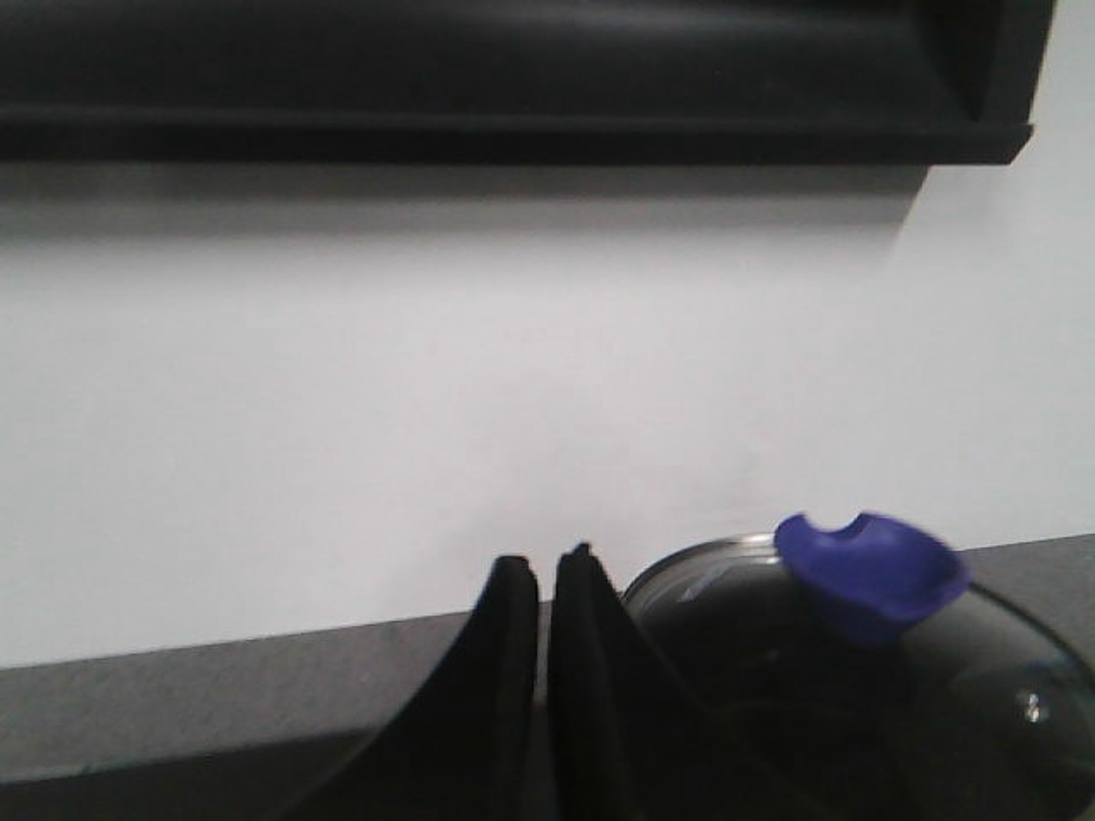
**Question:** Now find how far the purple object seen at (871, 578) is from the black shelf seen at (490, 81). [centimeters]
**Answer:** 27.2

